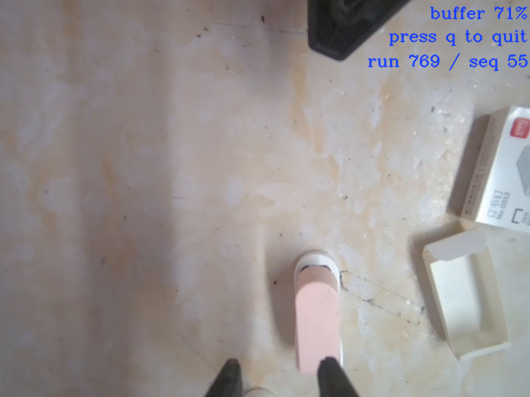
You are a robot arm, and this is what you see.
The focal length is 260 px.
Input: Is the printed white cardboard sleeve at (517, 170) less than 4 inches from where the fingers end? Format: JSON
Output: {"answer": false}
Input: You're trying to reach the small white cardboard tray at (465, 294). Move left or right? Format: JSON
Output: {"answer": "right"}
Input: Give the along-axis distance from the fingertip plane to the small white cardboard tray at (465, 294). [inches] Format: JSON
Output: {"answer_in": 2.4}
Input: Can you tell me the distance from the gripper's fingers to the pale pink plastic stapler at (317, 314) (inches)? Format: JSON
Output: {"answer_in": 1.7}
